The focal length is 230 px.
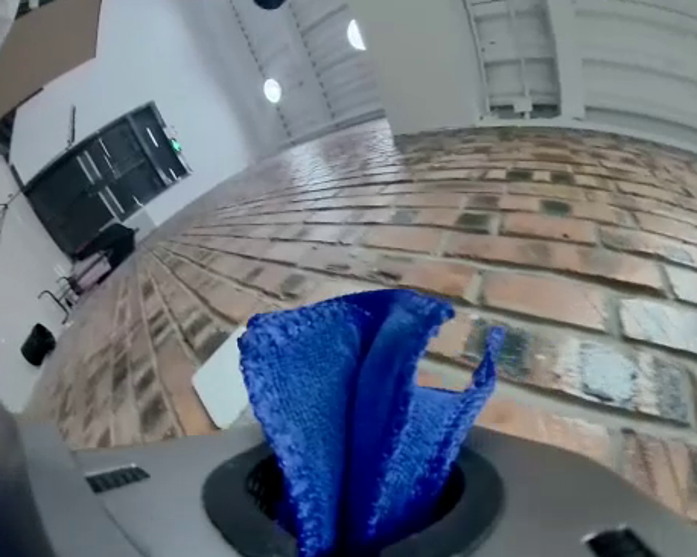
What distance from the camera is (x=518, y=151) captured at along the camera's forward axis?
42.3cm

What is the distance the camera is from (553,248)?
18.5 centimetres

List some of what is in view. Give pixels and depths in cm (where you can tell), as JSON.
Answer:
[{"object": "white panel", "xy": [221, 384], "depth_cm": 21.5}, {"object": "cloth", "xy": [355, 401]}]

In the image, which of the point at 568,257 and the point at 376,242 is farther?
the point at 376,242

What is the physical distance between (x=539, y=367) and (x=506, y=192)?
283 mm

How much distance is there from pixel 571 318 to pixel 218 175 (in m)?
5.21

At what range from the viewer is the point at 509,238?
0.22 metres

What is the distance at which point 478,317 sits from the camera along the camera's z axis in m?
0.17

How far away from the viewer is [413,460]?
0.06m

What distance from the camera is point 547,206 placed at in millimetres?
239

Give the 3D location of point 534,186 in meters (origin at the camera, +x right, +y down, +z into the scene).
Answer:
(0.287, -0.151, 0.284)

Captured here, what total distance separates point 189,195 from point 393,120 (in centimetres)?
445.9

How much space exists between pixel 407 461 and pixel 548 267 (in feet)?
0.72

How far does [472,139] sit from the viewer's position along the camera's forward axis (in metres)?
0.60

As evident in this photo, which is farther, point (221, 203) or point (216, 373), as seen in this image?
point (221, 203)

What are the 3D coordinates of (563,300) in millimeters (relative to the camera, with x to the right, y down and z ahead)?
(179, 15, 145)

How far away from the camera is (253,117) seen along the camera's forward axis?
399.0 cm

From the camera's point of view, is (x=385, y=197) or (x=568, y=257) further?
(x=385, y=197)
